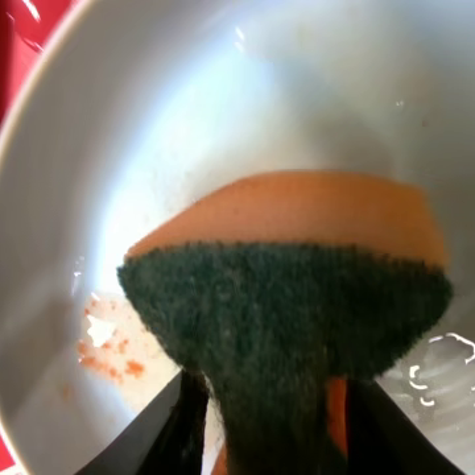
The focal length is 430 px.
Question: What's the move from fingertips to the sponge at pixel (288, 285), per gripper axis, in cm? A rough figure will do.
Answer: right: 0 cm / up: 3 cm / back: 0 cm

